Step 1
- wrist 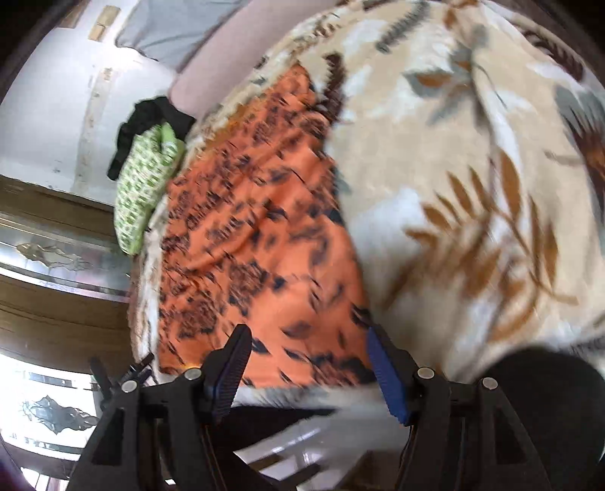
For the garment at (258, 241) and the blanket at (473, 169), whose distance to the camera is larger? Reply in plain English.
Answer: Of the garment at (258, 241) and the blanket at (473, 169), the more distant from the viewpoint is the garment.
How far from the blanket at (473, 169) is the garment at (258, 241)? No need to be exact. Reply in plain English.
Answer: The Euclidean distance from the garment at (258, 241) to the blanket at (473, 169) measures 23 centimeters.
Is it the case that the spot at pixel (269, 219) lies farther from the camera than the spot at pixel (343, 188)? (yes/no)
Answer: yes
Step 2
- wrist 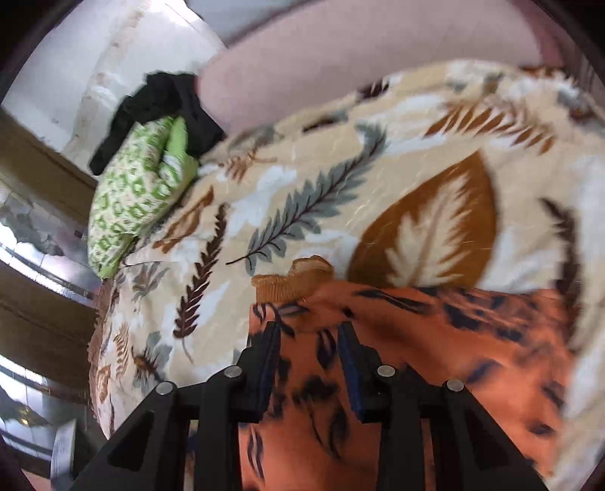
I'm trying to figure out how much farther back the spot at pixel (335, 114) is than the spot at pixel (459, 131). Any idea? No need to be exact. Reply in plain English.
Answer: Measured from the camera, the spot at pixel (335, 114) sits behind the spot at pixel (459, 131) by 11 centimeters.
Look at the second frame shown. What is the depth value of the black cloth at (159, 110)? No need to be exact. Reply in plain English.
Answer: Relative to the camera, the black cloth at (159, 110) sits at a depth of 36 centimeters.
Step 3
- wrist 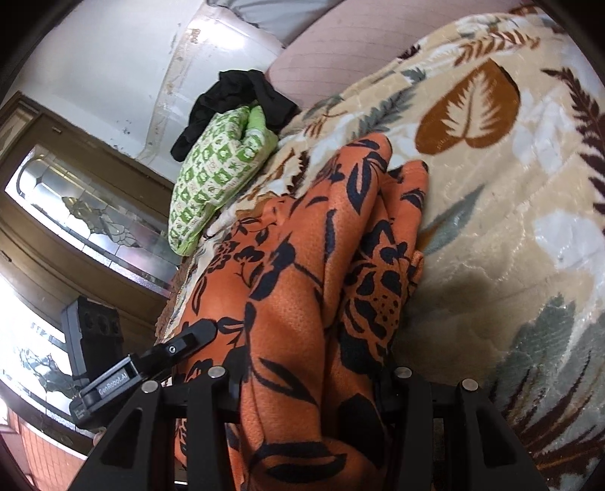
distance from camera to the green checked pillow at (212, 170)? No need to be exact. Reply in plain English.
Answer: The range from the camera to the green checked pillow at (212, 170) is 50 centimeters.
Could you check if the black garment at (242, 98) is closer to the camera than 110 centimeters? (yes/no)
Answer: yes
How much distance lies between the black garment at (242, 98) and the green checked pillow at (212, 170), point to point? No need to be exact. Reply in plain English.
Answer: The segment joining the black garment at (242, 98) and the green checked pillow at (212, 170) has a length of 23 centimeters.
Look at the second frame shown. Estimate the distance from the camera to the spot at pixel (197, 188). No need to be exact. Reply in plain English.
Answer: The distance between the lens and the spot at pixel (197, 188) is 42 centimeters.
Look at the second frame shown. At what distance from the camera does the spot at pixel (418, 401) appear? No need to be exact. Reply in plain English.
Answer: Along the camera's viewing axis, the spot at pixel (418, 401) is 6 centimeters out.
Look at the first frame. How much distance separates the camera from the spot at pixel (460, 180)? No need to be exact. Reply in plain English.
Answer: Relative to the camera, the spot at pixel (460, 180) sits at a depth of 13 centimeters.
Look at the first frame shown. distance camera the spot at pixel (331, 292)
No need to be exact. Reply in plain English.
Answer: Seen from the camera, the spot at pixel (331, 292) lies at a depth of 18 centimeters.
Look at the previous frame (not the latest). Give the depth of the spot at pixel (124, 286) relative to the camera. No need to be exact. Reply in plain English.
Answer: The distance from the camera to the spot at pixel (124, 286) is 48 centimeters.
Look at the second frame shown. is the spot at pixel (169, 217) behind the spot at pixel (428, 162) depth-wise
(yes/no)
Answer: yes
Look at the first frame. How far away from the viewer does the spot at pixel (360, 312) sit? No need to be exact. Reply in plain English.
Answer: The z-distance from the camera to the spot at pixel (360, 312) is 16 centimeters.
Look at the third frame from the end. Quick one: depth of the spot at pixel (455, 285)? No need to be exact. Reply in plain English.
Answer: The range from the camera to the spot at pixel (455, 285) is 13 centimeters.
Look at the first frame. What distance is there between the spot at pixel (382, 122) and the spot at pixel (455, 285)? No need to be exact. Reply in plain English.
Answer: The vector from the spot at pixel (382, 122) to the spot at pixel (455, 285) has a length of 17 centimeters.
